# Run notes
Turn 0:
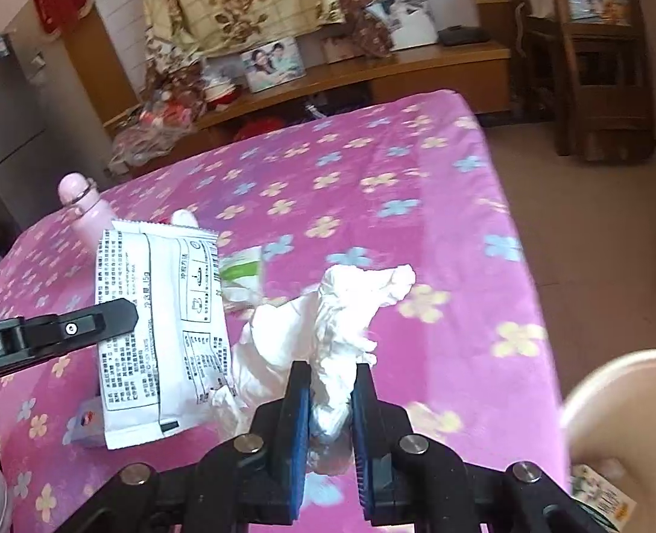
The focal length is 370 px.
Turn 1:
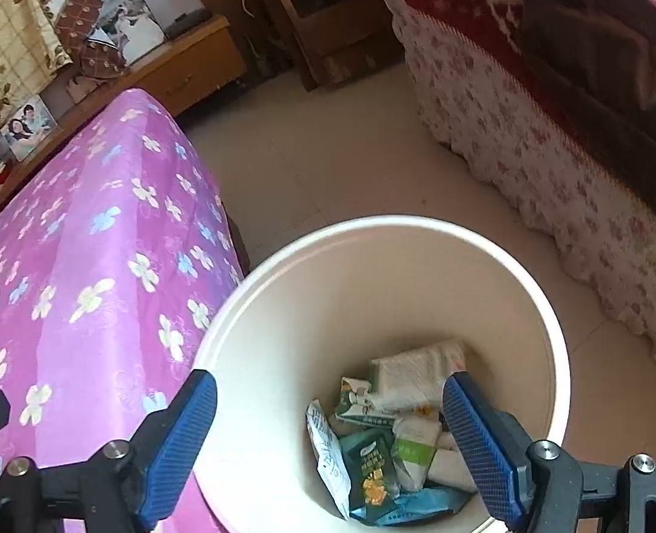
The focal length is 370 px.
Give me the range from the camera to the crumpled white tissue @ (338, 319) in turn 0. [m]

0.115 metres.

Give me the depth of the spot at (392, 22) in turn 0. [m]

1.325 metres.

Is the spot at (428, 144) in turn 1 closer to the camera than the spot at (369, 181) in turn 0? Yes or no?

No.

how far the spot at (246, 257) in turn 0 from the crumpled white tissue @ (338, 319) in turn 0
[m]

0.285 metres.

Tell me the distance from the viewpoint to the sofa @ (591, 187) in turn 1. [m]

0.370 metres.

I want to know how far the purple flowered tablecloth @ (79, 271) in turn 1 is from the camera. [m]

0.265 metres.

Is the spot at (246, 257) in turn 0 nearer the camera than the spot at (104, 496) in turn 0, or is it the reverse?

The spot at (104, 496) in turn 0.

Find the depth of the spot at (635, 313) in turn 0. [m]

0.628 metres.

